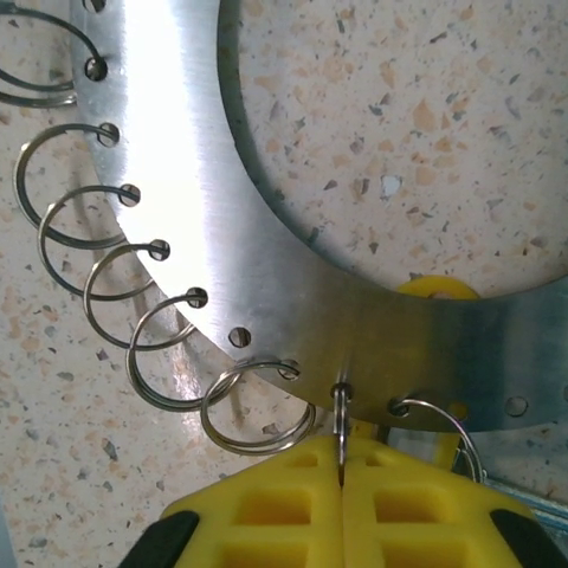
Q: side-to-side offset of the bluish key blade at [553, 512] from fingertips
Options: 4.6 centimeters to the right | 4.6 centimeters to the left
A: 4.6 centimeters to the right
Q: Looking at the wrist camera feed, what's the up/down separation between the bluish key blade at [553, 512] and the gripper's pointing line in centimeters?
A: 1.5 centimeters down
